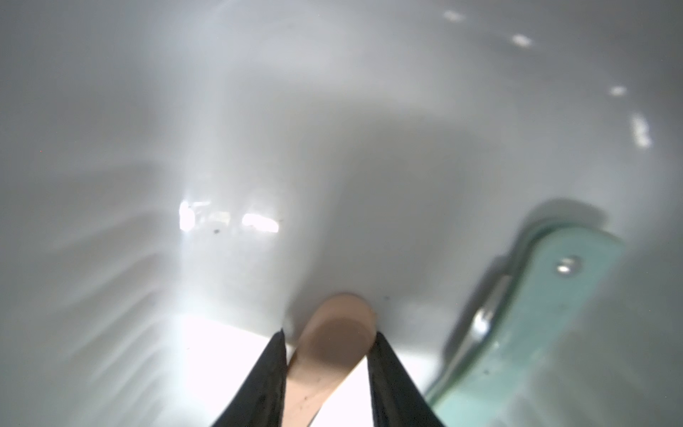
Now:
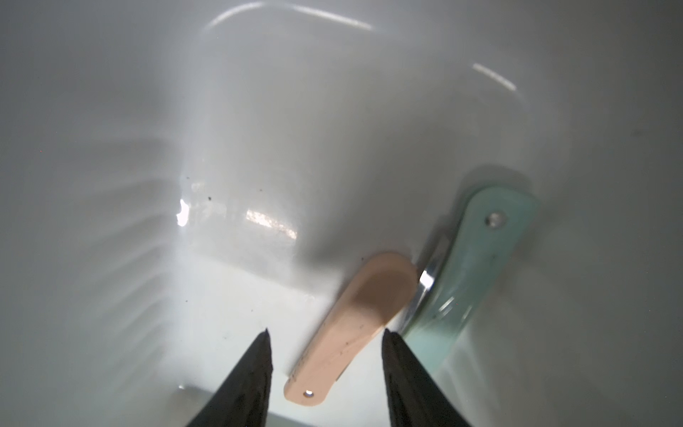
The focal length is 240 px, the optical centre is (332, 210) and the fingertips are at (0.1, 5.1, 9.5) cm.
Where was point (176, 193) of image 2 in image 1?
[173, 223]
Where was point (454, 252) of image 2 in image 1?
[518, 303]
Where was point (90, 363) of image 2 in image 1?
out of view
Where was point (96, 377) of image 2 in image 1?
out of view
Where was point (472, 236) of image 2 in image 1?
[538, 284]
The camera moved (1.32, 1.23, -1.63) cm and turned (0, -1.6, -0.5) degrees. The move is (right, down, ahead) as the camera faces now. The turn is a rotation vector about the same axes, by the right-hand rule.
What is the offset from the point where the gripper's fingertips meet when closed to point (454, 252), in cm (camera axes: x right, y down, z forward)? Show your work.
Same point in image 1: (518, 303)
Lens distortion: small
Without the rotation = (518, 303) rotated by (0, 1.6, 0.5) degrees = (528, 307)
Parallax in x = 528 − 454 = 74 px
Pixels from centre = 528 − 332 = 196 px
Depth = (focal length × move right − pixels from centre × move ahead) ÷ parallax = (240 × 1.32 − 196 × (-1.63)) ÷ 74 = (316.8 − (-319.48)) ÷ 74 = 636.28 ÷ 74 = 8.6 cm
Right of the camera = (x − centre x) × depth ÷ focal length = (454 − 332) × 8.6 ÷ 240 = 4.4 cm
Down from the camera = (y − centre y) × depth ÷ focal length = (252 − 210) × 8.6 ÷ 240 = 1.5 cm
From the fingertips = (right, down, depth) − fingertips = (4.4, 1.5, 8.6) − (0.1, 5.1, 9.5) = (4.3, -3.6, -0.9) cm
Between the fingers? no
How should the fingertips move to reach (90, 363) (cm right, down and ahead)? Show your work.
Same point in image 1: out of view, so can't triangulate
Depth ≈ 9.2 cm
Right of the camera ≈ -9.3 cm
Down from the camera ≈ 5.5 cm
From the fingertips = (right, down, depth) − fingertips = (-9.3, 5.5, 9.2) − (0.1, 5.1, 9.5) = (-9.4, 0.4, -0.3) cm
Between the fingers? no
